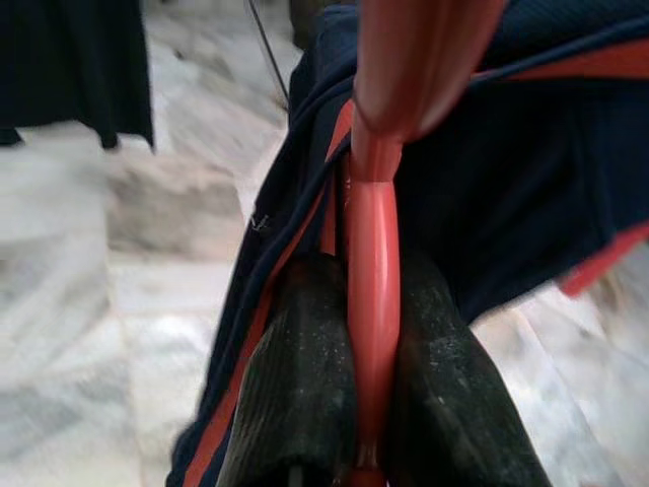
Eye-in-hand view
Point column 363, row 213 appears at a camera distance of 3 inches.
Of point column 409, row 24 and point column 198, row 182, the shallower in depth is point column 409, row 24.
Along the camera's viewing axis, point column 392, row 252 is 3 inches out.
